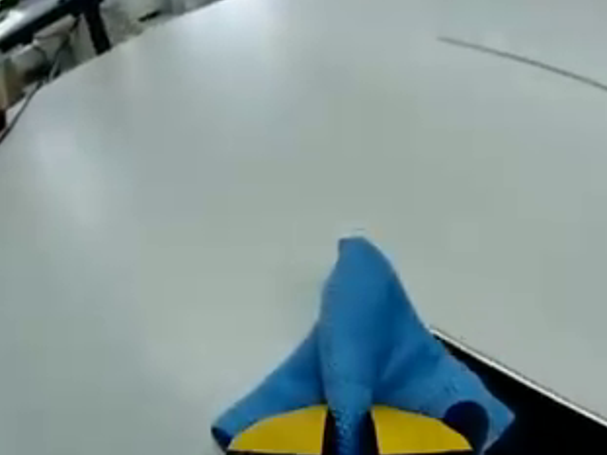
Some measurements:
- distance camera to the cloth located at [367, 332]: 11.6 centimetres
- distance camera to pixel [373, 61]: 34.2 centimetres
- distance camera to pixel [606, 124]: 23.4 centimetres
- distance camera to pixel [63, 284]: 20.1 centimetres
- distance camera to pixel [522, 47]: 34.1 centimetres
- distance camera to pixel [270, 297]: 17.5 centimetres
